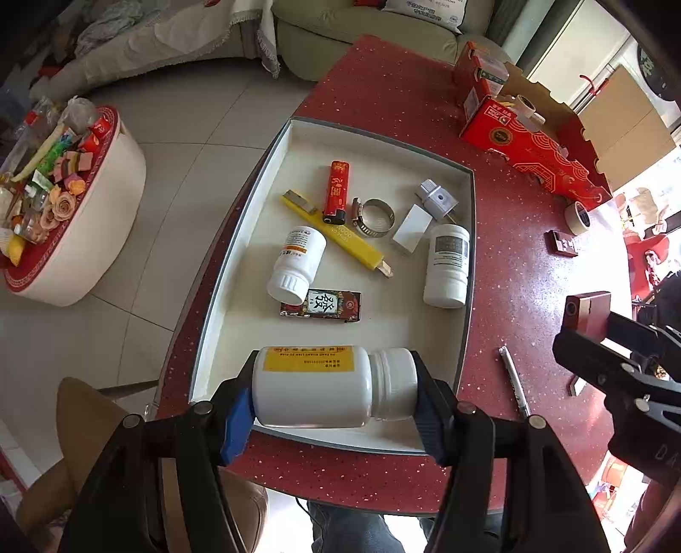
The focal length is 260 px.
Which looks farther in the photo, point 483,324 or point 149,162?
point 149,162

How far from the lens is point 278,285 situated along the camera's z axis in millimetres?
184

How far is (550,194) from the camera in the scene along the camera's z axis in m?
0.306

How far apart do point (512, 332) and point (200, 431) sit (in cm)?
30.6

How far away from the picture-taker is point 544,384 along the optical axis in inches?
9.35

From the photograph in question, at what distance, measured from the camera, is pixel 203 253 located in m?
0.793

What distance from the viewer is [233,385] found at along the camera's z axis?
0.288 ft

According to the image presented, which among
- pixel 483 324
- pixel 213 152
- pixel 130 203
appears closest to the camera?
pixel 483 324

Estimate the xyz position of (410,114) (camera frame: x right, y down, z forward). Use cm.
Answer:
(10.9, -25.0, 30.1)

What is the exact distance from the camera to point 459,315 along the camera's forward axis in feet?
0.714

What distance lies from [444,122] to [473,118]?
0.192 feet

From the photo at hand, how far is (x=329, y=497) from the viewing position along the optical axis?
0.193 metres

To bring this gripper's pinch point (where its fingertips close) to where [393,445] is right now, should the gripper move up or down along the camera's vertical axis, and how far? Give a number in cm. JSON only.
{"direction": "down", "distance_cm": 9.9}

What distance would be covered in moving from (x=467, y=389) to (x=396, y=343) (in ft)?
0.316

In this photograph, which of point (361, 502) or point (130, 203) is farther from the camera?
point (130, 203)

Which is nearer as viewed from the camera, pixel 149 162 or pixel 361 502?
pixel 361 502

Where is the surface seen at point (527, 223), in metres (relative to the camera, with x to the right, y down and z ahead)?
(0.269, -0.092, 0.282)

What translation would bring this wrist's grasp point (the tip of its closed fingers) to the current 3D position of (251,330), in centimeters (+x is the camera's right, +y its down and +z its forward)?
(-7.1, 0.1, 8.6)

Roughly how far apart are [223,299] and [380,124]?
0.935 ft

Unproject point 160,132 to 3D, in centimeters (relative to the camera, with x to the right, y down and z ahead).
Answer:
(-84.5, -76.4, 89.1)

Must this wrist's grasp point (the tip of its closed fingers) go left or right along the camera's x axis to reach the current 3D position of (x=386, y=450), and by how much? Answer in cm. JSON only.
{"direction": "right", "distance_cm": 4.2}

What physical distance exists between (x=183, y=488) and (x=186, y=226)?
0.948m

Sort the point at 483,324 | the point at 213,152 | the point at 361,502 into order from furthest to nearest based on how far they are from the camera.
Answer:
1. the point at 213,152
2. the point at 483,324
3. the point at 361,502

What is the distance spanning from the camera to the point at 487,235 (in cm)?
26.9

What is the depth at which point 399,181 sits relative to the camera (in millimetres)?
263

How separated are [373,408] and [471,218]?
0.729 feet

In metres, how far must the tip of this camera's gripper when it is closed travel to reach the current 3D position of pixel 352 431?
0.119
